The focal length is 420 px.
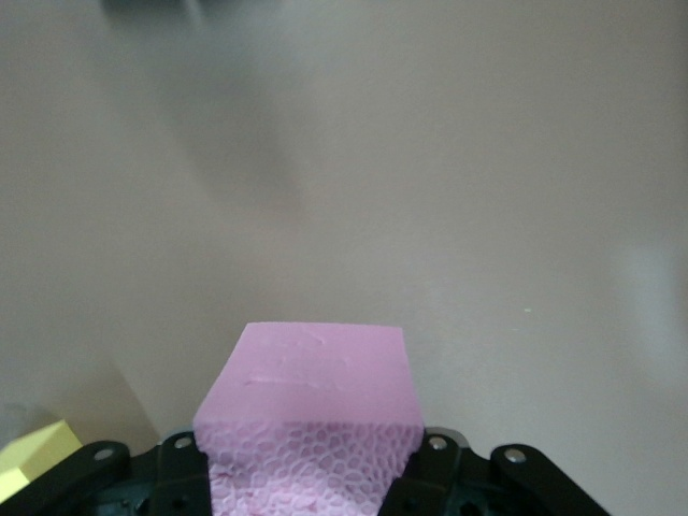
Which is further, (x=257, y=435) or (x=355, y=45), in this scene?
(x=355, y=45)

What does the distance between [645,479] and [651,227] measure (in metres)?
0.277

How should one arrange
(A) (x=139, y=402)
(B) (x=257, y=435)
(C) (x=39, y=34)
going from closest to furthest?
(B) (x=257, y=435) → (C) (x=39, y=34) → (A) (x=139, y=402)

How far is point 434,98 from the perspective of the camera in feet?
1.096

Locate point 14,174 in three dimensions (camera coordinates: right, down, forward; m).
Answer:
(-0.271, -0.072, 0.337)

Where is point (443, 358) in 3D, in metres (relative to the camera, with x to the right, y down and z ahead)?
(0.091, 0.091, 0.393)

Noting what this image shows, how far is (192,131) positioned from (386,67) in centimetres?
16.3

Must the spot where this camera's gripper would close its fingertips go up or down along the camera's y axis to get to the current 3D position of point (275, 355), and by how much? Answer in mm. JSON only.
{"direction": "up", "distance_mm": 33}

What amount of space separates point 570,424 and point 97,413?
466 mm

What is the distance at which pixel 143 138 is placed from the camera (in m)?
0.333

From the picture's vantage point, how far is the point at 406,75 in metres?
0.329

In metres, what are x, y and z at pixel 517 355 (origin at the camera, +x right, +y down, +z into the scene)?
(0.162, 0.089, 0.396)

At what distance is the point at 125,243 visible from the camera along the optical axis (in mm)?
355

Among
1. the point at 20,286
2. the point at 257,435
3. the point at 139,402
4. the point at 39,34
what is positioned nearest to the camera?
the point at 257,435

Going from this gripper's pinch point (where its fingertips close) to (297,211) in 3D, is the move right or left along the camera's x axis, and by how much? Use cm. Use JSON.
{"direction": "left", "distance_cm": 3.2}

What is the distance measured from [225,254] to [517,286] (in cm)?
26.3

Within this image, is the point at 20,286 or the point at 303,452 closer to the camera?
the point at 303,452

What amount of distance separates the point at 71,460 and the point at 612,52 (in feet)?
1.384

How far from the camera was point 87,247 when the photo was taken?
35.5 cm

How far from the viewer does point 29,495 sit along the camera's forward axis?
0.301 ft

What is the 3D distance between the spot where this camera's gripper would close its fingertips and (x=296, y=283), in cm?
21.3

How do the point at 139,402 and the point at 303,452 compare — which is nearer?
the point at 303,452

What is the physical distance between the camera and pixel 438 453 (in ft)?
0.362

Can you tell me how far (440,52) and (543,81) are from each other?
8.8cm

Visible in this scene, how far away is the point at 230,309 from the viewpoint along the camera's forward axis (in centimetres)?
37.4

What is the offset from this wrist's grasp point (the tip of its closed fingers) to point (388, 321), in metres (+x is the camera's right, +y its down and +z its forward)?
(0.048, -0.008, 0.217)

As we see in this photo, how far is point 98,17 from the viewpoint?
1.019ft
